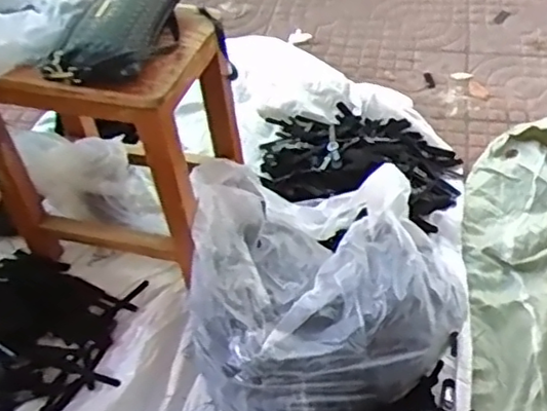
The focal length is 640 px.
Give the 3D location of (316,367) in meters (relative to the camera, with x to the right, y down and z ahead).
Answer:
(0.055, 0.207, 0.814)

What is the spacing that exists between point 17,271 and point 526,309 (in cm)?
79.1

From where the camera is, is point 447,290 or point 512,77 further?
point 512,77

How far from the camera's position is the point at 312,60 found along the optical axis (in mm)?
1319

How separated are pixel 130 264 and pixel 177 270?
0.083m

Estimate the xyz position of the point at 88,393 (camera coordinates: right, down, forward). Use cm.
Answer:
(-25.8, 26.3, 92.1)

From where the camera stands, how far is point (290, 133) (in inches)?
48.48

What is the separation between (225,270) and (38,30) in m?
0.383

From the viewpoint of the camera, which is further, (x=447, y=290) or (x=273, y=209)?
(x=273, y=209)

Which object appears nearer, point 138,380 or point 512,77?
point 138,380

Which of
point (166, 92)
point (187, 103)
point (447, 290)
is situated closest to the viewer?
point (166, 92)

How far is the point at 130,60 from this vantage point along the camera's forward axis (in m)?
0.771

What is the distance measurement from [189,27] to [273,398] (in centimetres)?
50.3

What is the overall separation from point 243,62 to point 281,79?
8.5 centimetres

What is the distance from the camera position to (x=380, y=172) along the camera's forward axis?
874 millimetres

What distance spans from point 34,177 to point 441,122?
30.29 inches

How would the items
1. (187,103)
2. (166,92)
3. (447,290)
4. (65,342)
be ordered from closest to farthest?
(166,92), (447,290), (65,342), (187,103)

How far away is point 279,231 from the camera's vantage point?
0.959m

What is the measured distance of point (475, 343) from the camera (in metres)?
0.922

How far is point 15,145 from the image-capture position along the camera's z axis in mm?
954

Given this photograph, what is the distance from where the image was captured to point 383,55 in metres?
1.449

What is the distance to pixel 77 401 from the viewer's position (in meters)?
0.911

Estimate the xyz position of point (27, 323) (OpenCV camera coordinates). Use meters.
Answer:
(-0.364, 0.175, 0.981)
